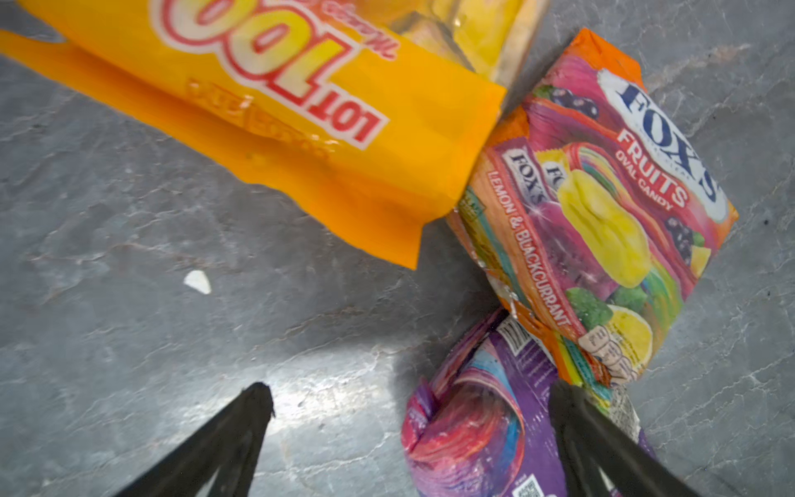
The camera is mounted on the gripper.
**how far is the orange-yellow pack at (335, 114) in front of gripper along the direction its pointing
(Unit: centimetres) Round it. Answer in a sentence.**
Depth-wise, along the approach, the orange-yellow pack at (335, 114) lies in front of the fingers by 3 cm.

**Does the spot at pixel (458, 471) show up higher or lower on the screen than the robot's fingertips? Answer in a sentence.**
The spot at pixel (458, 471) is lower in the camera image.

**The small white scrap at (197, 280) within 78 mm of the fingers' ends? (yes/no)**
no

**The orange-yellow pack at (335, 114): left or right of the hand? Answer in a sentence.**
Relative to the gripper, the orange-yellow pack at (335, 114) is on the left.

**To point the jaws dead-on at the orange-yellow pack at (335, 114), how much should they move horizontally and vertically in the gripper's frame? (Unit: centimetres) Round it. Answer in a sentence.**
In the gripper's own frame, pointing the fingers straight at the orange-yellow pack at (335, 114) calls for a shift of 2 cm to the left and 8 cm up.

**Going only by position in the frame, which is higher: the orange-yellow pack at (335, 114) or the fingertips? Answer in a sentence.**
The orange-yellow pack at (335, 114) is higher in the frame.

